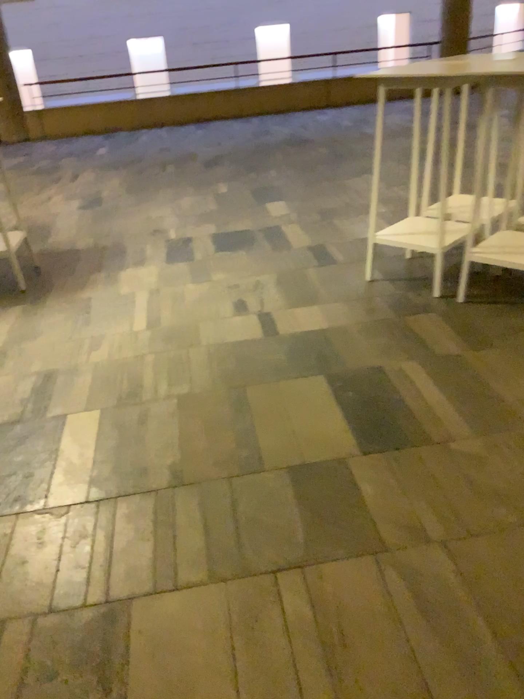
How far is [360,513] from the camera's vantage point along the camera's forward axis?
76.0 inches

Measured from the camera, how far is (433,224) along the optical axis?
11.8ft

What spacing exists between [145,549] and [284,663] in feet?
1.95

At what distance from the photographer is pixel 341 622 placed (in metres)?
1.58

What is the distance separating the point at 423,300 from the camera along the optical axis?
333 cm

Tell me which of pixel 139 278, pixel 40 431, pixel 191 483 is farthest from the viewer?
pixel 139 278

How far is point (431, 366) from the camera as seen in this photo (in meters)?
2.69

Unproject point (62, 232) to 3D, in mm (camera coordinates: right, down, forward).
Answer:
(-1695, -939, 4973)

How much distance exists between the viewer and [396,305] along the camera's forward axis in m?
3.29

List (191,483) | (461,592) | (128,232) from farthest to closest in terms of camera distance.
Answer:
(128,232), (191,483), (461,592)

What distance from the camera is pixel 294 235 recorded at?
4500 millimetres

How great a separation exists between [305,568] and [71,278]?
299 centimetres

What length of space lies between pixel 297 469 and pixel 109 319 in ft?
5.82

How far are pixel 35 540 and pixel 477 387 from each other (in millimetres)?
1838

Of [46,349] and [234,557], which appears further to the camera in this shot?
[46,349]

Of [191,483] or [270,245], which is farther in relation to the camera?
[270,245]

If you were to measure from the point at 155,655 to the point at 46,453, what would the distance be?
3.54 feet

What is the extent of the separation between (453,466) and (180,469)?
1.00 meters

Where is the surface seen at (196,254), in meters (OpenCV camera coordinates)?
(-0.48, -0.65, 4.31)

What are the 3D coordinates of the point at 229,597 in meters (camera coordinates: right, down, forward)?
(-0.09, 0.74, 1.68)

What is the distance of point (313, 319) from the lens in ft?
10.6

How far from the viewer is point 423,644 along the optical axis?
1507 mm

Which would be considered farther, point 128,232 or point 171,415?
point 128,232
